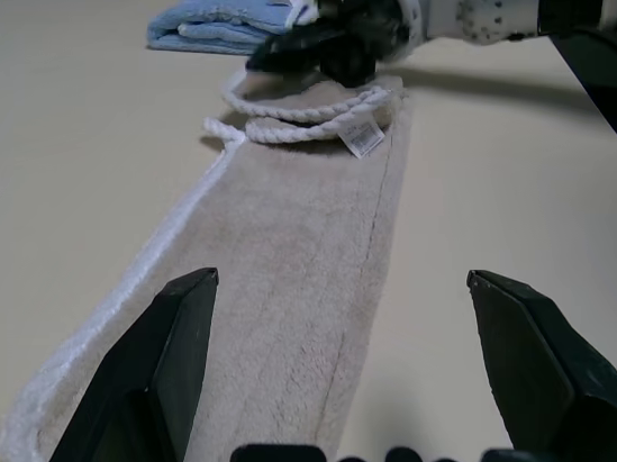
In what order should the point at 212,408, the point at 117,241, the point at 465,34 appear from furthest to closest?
the point at 465,34
the point at 117,241
the point at 212,408

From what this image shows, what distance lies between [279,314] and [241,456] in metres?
0.142

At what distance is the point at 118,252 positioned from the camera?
24.4 cm

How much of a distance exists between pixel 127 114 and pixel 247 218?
19.4cm

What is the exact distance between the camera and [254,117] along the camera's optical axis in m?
0.323

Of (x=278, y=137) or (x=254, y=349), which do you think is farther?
(x=278, y=137)

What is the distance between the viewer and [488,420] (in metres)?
0.167

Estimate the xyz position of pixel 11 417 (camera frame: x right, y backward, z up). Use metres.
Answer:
(-0.117, -0.169, -0.074)

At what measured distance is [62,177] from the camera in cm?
30.5

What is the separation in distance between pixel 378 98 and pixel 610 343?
0.189 meters

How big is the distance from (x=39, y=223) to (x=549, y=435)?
0.283 metres

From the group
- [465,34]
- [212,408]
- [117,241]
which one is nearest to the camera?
[212,408]

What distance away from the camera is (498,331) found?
0.339 feet

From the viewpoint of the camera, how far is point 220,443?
0.158 m

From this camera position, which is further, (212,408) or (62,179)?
(62,179)

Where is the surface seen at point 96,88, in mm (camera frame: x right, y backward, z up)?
(-206, -424, 138)

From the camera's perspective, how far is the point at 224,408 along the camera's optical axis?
168 mm

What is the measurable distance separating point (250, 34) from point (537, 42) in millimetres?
319

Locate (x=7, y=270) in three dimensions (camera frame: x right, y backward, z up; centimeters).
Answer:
(-16.4, -23.5, -2.2)

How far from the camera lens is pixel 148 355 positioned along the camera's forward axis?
0.263ft

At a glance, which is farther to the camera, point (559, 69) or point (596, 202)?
point (559, 69)

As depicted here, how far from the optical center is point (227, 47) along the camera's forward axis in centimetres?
48.2

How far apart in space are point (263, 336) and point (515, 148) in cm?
23.5
